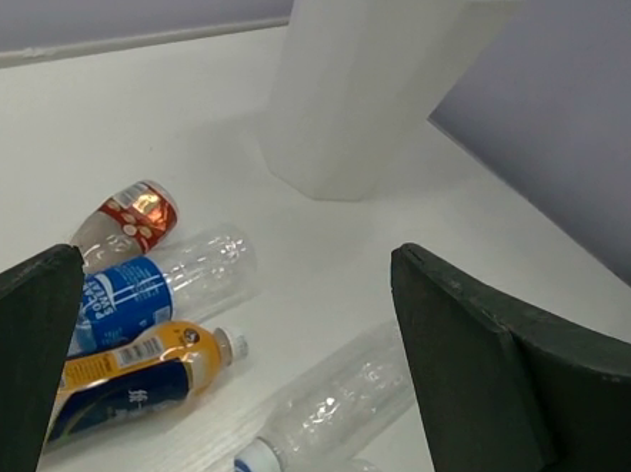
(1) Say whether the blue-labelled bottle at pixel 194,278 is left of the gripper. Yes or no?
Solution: yes
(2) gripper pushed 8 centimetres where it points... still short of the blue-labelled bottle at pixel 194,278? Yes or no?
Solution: yes
